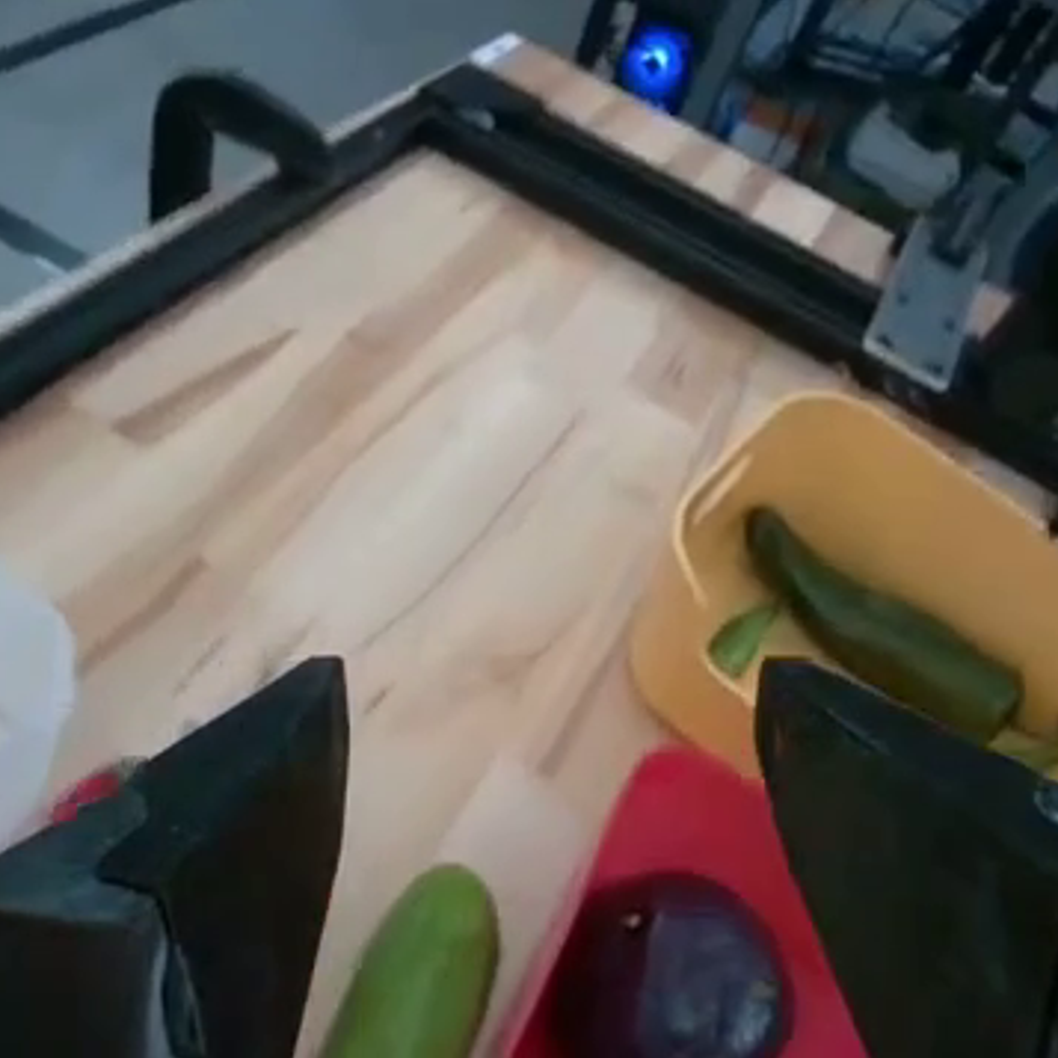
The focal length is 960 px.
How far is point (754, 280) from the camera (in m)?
0.548
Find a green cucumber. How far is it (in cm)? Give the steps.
Pixel: (413, 1006)
Edge pixels: (364, 954), (487, 1000)
Size in pixels = sqrt((487 - 364)^2 + (1000 - 954)^2) = 131 px
Physical size ≈ 3.4 cm
Distance from the camera = focal length * physical size / size in pixels = 960 * 3.4 / 131 = 24.9 cm
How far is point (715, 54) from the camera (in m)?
1.696
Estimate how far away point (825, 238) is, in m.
0.631
